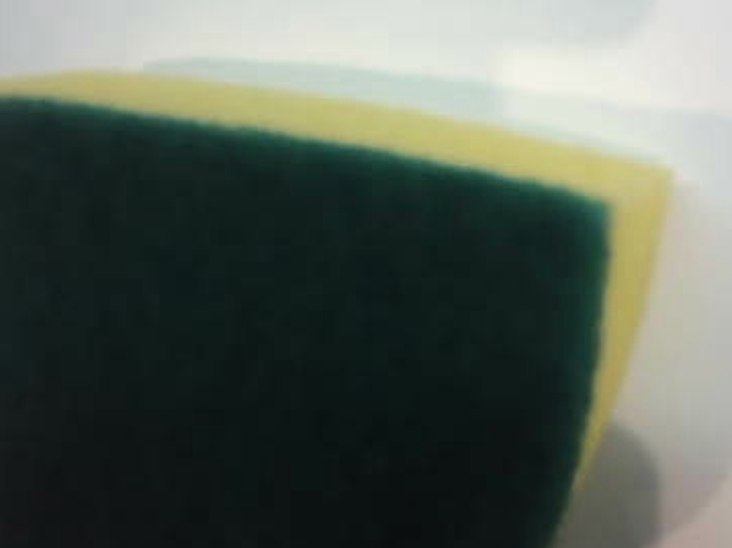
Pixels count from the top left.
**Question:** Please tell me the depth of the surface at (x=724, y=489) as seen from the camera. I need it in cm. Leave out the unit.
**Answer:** 10.2

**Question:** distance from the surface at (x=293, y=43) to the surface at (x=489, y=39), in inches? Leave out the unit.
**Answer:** 1.0

